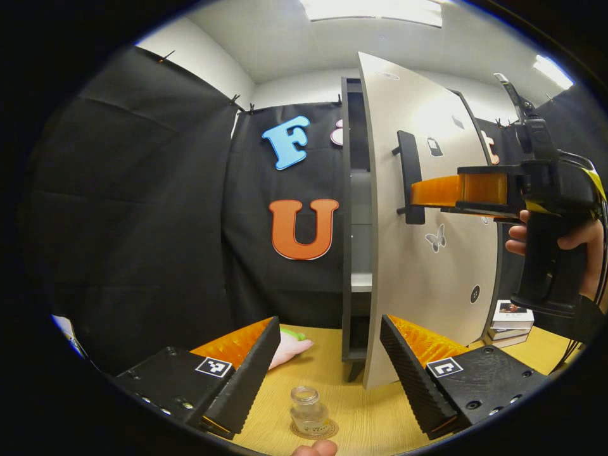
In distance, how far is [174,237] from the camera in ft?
2.271

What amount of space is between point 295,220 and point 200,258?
458mm

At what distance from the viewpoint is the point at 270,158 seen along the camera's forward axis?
949 millimetres

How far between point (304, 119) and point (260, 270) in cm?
88.5

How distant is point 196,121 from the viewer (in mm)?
717

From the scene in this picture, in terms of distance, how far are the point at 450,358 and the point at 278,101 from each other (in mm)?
1865

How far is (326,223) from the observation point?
32.49 inches

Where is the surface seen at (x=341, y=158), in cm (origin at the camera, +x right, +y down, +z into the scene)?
(16.4, -36.7, 87.1)

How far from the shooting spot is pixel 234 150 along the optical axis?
95.5 cm

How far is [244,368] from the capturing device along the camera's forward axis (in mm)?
73

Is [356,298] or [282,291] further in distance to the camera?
[282,291]

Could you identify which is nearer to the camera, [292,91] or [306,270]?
[306,270]

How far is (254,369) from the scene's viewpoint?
3.23 inches

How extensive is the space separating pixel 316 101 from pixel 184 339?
1543 millimetres

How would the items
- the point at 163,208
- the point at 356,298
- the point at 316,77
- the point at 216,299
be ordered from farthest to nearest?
the point at 316,77 → the point at 216,299 → the point at 163,208 → the point at 356,298

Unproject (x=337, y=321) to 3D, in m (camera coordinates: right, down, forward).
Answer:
(0.127, 0.450, 0.768)

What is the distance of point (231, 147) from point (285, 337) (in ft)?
3.287

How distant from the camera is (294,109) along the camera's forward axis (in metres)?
0.964

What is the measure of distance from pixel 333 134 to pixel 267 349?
1.007 meters

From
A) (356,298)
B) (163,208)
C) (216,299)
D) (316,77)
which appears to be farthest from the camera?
(316,77)

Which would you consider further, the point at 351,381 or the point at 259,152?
the point at 259,152

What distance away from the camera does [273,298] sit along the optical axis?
86.3 cm

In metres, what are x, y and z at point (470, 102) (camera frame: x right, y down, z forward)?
(1.194, -1.114, 0.843)
